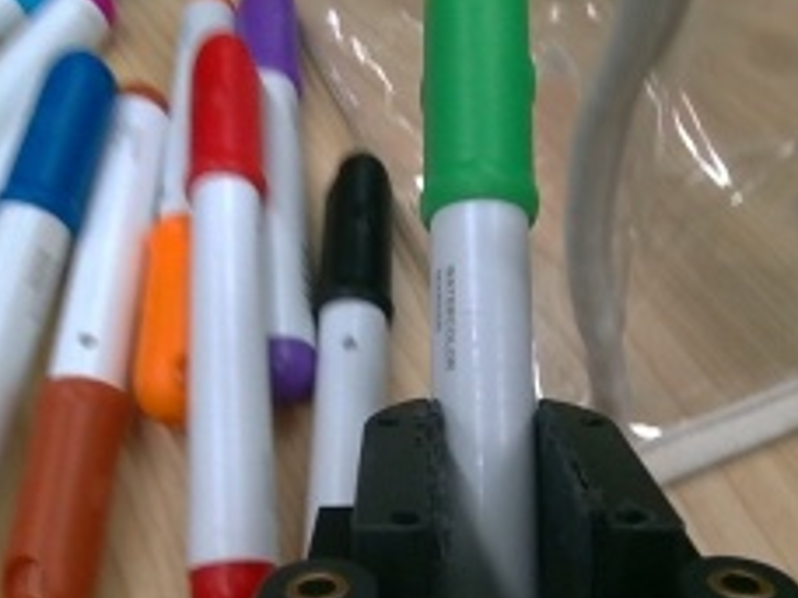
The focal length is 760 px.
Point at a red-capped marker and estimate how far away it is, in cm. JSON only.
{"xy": [229, 519], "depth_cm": 13.2}
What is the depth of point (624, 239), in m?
0.20
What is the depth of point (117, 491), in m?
0.15
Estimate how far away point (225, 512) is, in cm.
13.2
